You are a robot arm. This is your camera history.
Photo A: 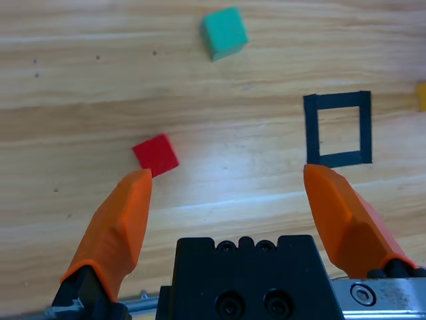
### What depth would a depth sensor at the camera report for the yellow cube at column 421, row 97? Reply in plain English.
37.5cm.

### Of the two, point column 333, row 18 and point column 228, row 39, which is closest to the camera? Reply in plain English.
Point column 228, row 39 is in front.

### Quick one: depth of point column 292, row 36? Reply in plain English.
Approximately 34.0cm.

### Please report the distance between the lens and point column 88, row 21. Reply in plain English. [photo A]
Roughly 30.3cm from the viewpoint.

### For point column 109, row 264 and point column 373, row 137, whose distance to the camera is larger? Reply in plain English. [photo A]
It's point column 373, row 137.

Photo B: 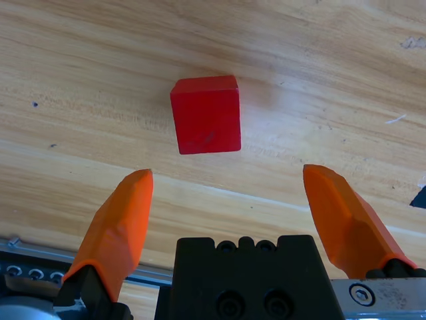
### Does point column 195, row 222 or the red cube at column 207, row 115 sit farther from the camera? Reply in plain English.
That would be point column 195, row 222.

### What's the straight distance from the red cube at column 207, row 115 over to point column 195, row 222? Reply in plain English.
It comes to 12.7cm.

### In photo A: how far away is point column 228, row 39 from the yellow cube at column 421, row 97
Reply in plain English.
Roughly 30.2cm.

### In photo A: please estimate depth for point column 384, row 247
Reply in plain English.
Roughly 8.3cm.

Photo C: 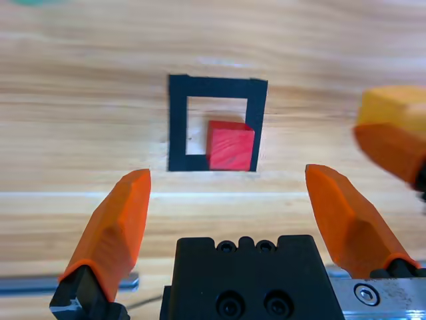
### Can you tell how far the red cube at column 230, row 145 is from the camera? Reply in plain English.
Maybe 24.7cm.

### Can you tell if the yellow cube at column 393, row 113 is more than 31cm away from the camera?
Nope.

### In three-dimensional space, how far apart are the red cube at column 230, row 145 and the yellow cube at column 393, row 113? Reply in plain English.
13.0cm

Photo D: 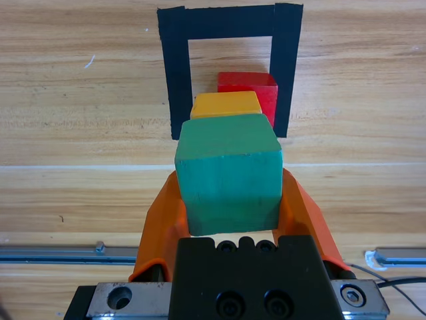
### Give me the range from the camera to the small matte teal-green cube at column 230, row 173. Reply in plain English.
Somewhere near 10.5cm.

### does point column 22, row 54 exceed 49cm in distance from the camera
Nope.

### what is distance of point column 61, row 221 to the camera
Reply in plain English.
I'd estimate 29.6cm.

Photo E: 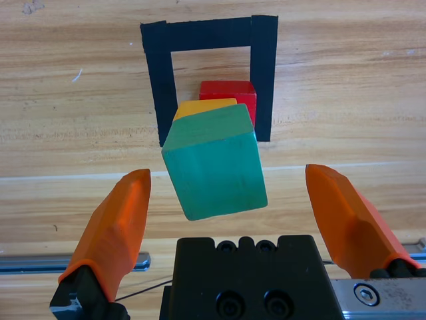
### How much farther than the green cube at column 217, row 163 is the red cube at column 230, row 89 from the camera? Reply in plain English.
Roughly 7.4cm farther from the camera.

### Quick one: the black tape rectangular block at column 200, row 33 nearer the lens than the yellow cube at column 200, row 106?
Nope.

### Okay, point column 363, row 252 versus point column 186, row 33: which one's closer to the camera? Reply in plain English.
Looks like point column 363, row 252.

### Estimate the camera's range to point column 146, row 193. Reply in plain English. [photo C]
12.8cm, roughly.

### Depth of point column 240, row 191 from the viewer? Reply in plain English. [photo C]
Somewhere near 31.2cm.

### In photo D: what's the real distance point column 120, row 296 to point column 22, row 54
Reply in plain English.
Around 21.5cm.

